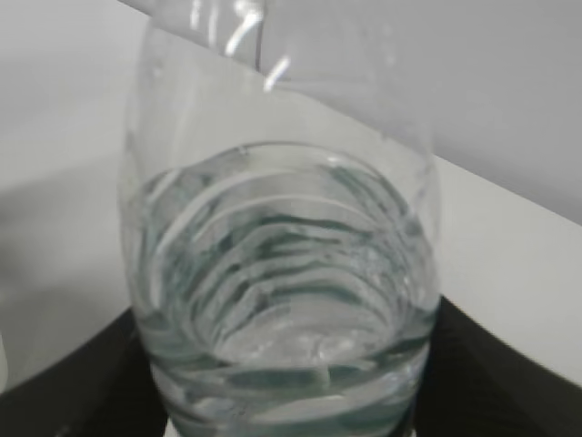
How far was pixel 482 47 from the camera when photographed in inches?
12.59

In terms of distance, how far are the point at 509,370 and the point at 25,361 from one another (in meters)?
0.196

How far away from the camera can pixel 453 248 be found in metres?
0.283

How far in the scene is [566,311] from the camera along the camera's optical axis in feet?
0.824

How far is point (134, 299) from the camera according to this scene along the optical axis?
8.82 inches

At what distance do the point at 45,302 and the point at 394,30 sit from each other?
1.005 ft

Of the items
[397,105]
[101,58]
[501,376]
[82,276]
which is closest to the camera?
[501,376]

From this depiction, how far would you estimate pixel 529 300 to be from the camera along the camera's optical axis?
0.835ft

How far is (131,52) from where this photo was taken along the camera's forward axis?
1.559ft

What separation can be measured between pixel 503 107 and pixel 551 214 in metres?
0.084

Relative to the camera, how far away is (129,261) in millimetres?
241

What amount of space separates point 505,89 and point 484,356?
291mm

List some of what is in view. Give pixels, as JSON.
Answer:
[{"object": "bottle", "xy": [282, 273]}]

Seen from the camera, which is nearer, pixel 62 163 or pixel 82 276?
pixel 82 276

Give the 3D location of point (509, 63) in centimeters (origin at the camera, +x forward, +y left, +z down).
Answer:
(31.2, -15.0, -9.6)

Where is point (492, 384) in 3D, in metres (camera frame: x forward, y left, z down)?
(0.069, -0.031, 0.028)

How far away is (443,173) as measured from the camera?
35.3 centimetres

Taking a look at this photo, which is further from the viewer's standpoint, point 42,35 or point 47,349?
point 42,35
